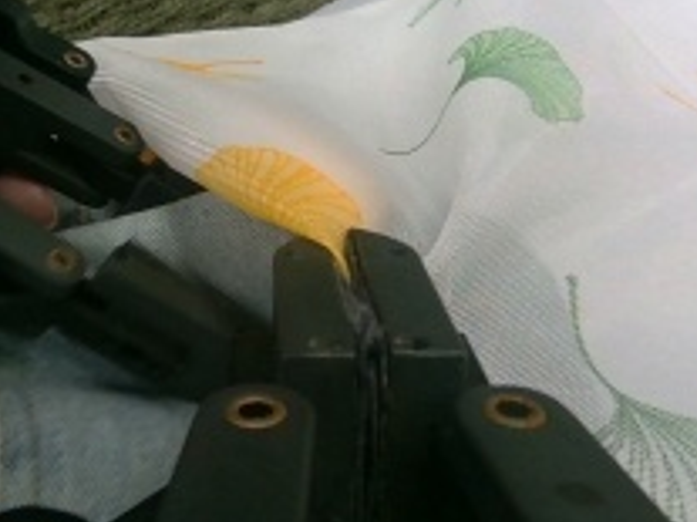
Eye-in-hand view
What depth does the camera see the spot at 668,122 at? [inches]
I'd say 12.3 inches.

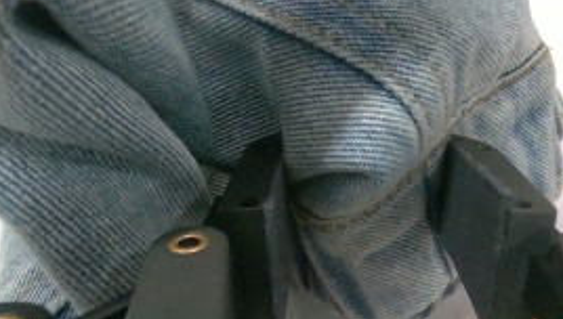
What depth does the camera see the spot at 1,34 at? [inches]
I'd say 3.0 inches.

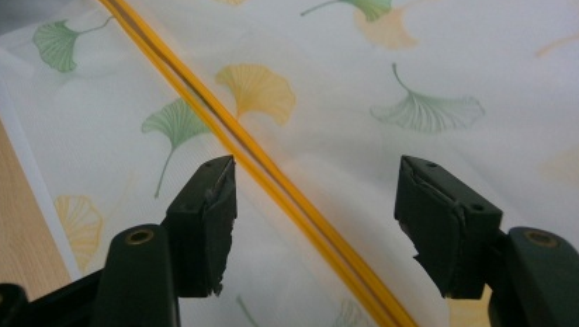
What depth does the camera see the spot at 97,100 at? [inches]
I'd say 7.8 inches.

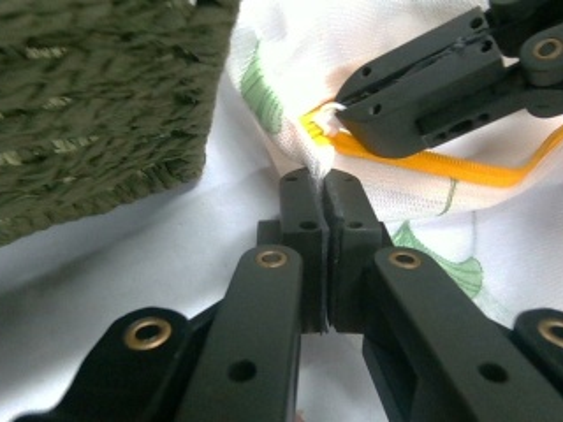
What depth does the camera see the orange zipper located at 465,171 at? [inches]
I'd say 4.5 inches.

